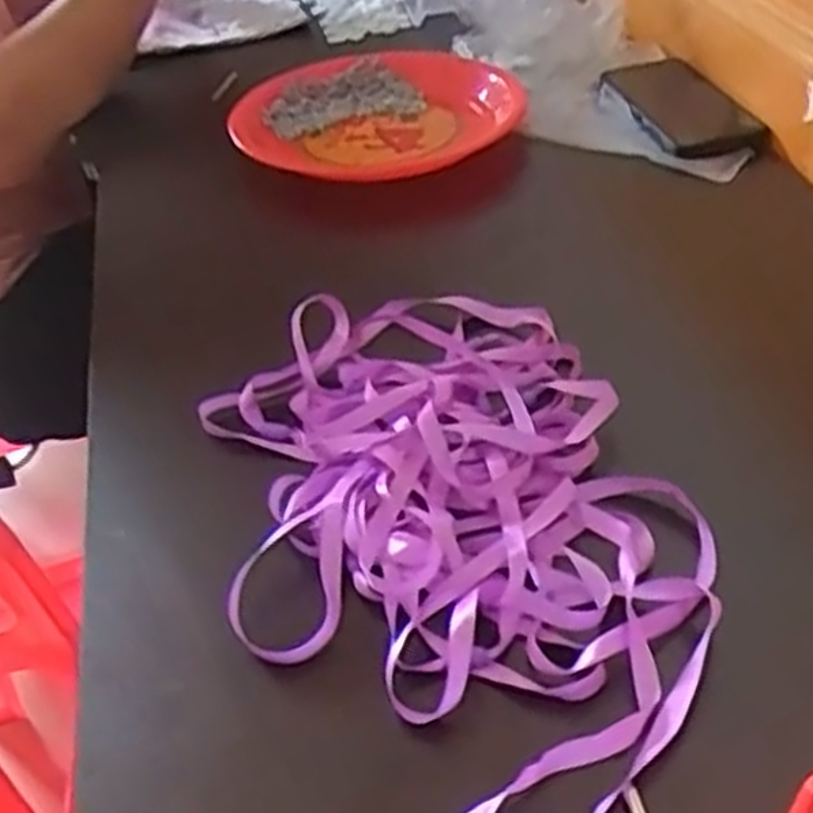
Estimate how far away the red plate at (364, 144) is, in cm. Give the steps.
Endpoints: (228, 136), (527, 99)
Physical size ≈ 24.9 cm
Size in the image = √((527 − 228)² + (136 − 99)²) = 301 px
Focal length ≈ 1050 px
Distance = focal length × physical size / size in the image = 1050 × 24.9 / 301 = 86.9 cm
